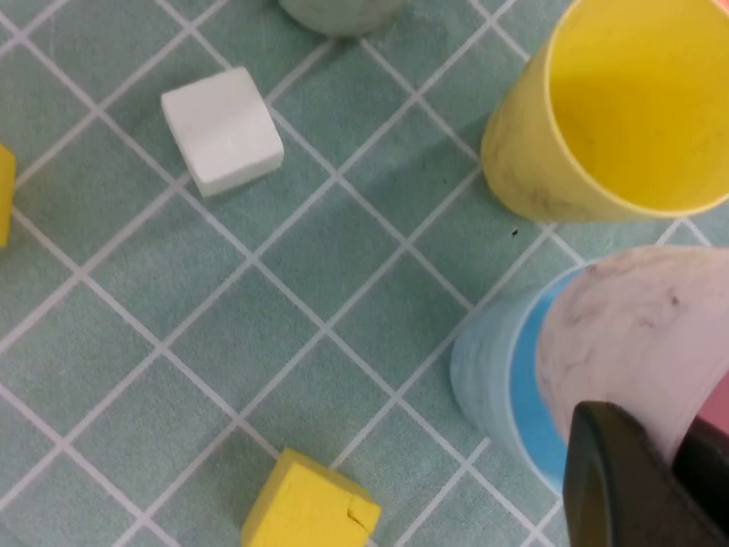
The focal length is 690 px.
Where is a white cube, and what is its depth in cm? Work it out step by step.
Pixel: (222, 129)
Edge pixels: (201, 78), (245, 181)
Size in the image = √((245 - 201)² + (181 - 78)²) = 112 px
Real size ≈ 4.0 cm
Distance from the camera = focal length × real size / size in the image = 690 × 4.0 / 112 = 24.6 cm
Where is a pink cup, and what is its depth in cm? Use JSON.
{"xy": [649, 341], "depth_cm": 10.7}
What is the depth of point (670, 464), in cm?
9.5
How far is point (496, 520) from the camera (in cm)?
28.7
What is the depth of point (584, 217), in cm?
24.9
